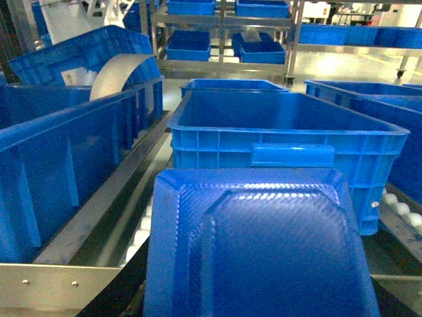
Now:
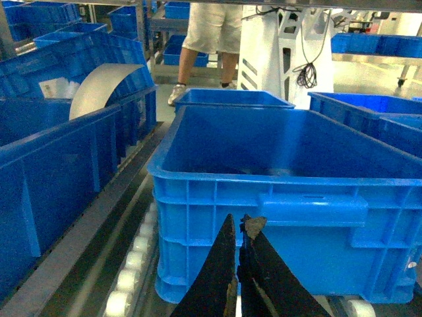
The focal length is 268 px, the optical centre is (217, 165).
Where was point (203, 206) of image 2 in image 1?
[209, 153]
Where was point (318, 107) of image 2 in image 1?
[313, 92]
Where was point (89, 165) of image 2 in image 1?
[110, 139]
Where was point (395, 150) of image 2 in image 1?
[365, 116]
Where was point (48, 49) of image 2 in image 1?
[69, 42]
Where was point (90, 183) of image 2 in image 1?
[111, 156]
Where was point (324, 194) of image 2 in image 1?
[302, 143]
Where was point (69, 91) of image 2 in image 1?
[88, 79]
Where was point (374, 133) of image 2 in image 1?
[360, 112]
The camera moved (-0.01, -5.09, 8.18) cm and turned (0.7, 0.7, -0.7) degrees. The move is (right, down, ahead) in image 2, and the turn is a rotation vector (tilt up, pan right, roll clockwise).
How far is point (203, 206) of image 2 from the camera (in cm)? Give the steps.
Match in image 1: (209, 153)
Lens distortion: small
Corrected for the turn = (209, 153) rotated by (-0.7, -0.7, 0.7) degrees = (206, 156)
Parallax in y = 156 - 206 = -50 px
Pixels from centre = 156 - 165 = -9 px
Depth = (focal length · move down - pixels from centre · move ahead) / parallax = (268 · (-5.09) - (-9) · 8.18) / (-50) = (-1364.12 - (-73.62)) / (-50) = -1290.5 / (-50) = 25.8 cm
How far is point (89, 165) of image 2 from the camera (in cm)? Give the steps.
Match in image 1: (110, 139)
Lens distortion: small
Corrected for the turn = (110, 139) rotated by (-0.7, -0.7, 0.7) degrees = (107, 141)
Parallax in y = 141 - 165 = -24 px
Pixels from centre = 141 - 165 = -24 px
Depth = (focal length · move down - pixels from centre · move ahead) / parallax = (268 · (-5.09) - (-24) · 8.18) / (-24) = (-1364.12 - (-196.32)) / (-24) = -1167.8 / (-24) = 48.7 cm
